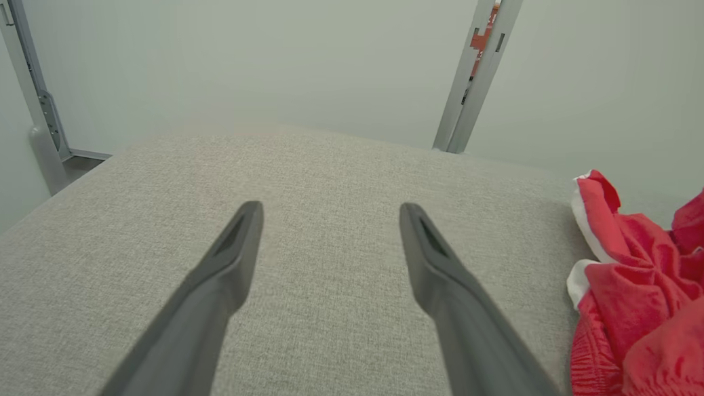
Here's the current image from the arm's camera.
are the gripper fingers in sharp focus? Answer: No, the gripper fingers look blurry while the surface beyond them is sharper.
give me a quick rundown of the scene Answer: Two grey gripper fingers reach in from the bottom over a flat, grey-beige textured surface. A crumpled red fabric item with some white parts sits at the right edge. Behind the surface are pale panels with a metal upright between them.
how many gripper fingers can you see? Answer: Two gripper fingers are visible, one on the left and one on the right.
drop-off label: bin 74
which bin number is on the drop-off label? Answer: The drop-off label says bin 74.
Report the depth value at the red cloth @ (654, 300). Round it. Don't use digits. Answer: Twenty centimetres
